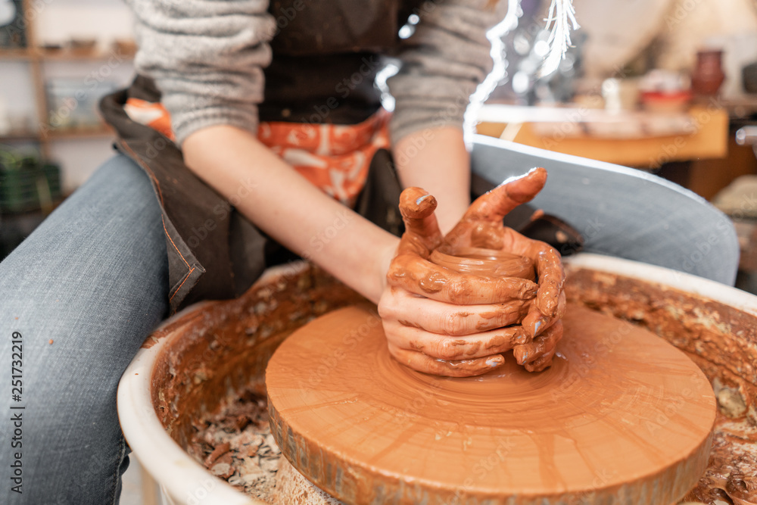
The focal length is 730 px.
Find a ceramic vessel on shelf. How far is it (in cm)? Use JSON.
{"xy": [708, 73], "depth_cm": 234.4}
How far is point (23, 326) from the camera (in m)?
0.648
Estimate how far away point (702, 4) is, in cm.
282.5
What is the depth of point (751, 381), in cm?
77.5
